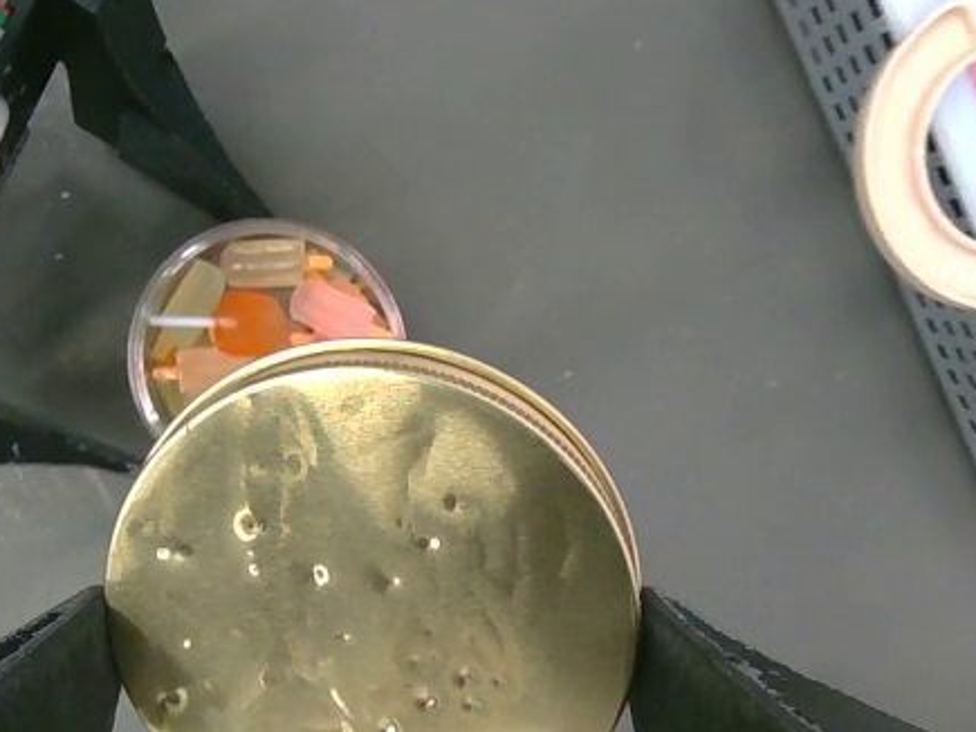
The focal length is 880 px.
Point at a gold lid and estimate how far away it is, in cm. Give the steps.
Location: (373, 598)
Edges: (106, 597), (638, 597)
Size in the image = 638 - 106 = 532 px
Actual size: about 8.0 cm
Depth = focal length * actual size / size in the image = 880 * 8.0 / 532 = 13.2 cm
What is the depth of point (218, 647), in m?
0.135
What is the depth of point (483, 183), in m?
0.318
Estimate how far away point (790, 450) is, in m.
0.340
